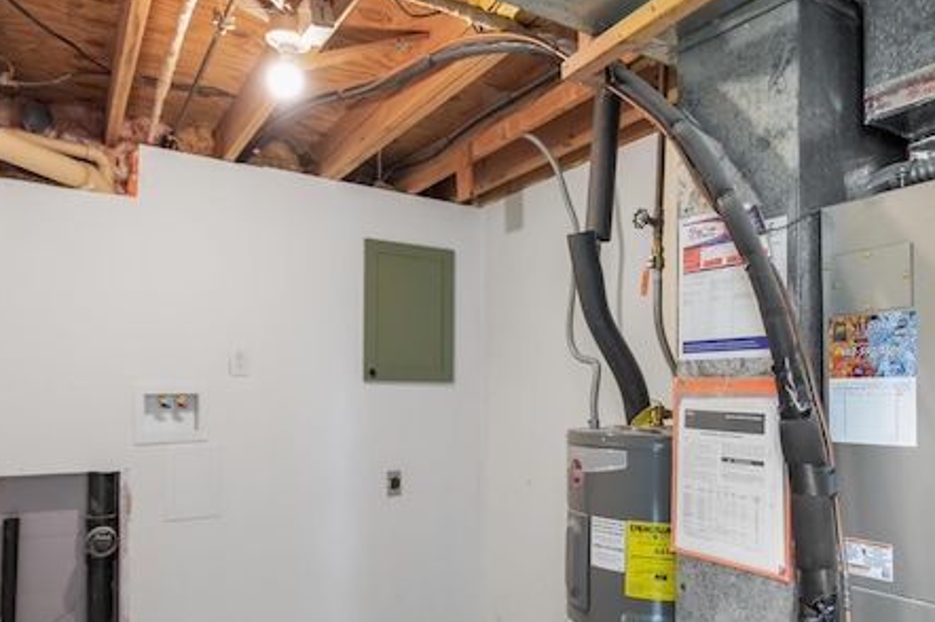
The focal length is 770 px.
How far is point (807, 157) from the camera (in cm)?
164.2
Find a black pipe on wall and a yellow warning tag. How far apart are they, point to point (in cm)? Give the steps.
Black pipe on wall: pixel (100, 614), depth ≈ 288.6 cm
Yellow warning tag: pixel (648, 561), depth ≈ 203.5 cm
Gap in the image plane ≈ 188.4 cm
Depth gap = 288.6 - 203.5 = 85.1 cm
Total distance = √(gap in the image plane² + depth gap²) = √(188.4² + 85.1²) = 206.7 cm
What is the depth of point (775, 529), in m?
1.65
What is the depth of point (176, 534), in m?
2.97
